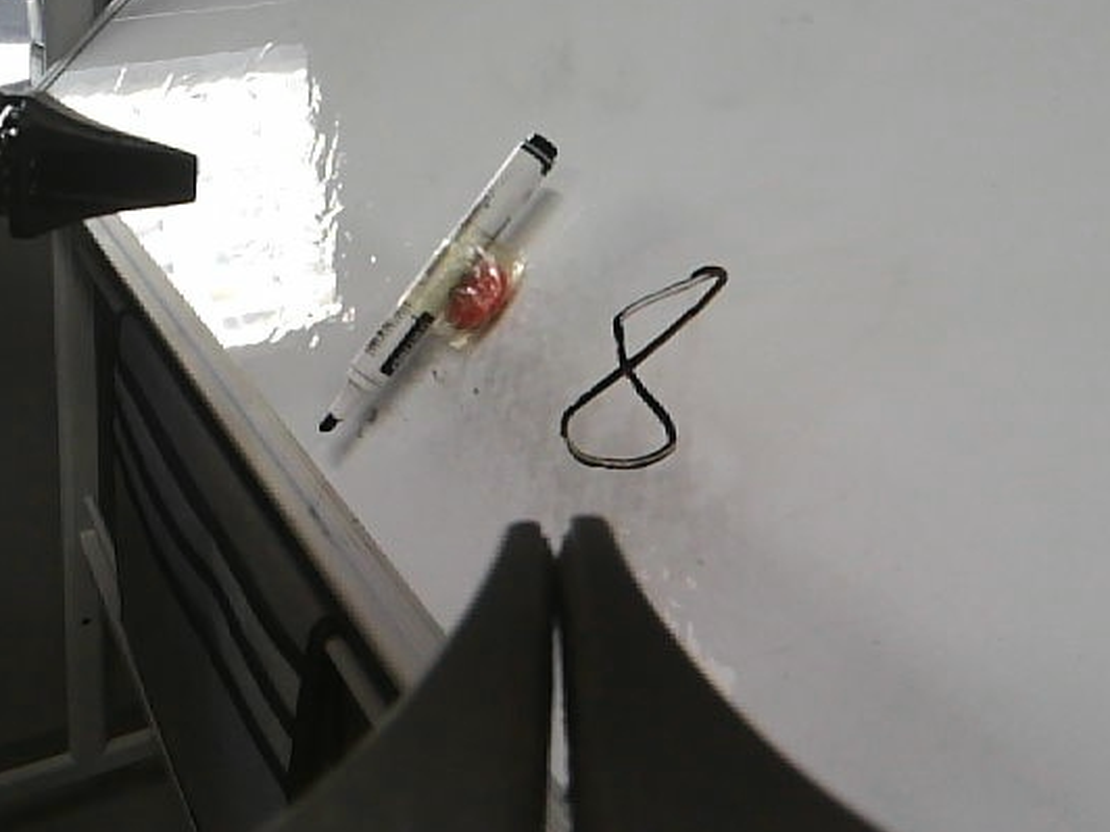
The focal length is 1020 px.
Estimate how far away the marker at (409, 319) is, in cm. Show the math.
Physical span ≈ 14.5 cm
Opposite edges: (325, 430), (547, 140)
Apparent span = √((547 - 325)² + (430 - 140)²) = 365 px
Depth = focal length × physical span / apparent span = 1020 × 14.5 / 365 = 40.5 cm
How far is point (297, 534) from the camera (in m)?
0.381
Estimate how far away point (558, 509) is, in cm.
32.3
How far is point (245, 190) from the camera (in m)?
0.564
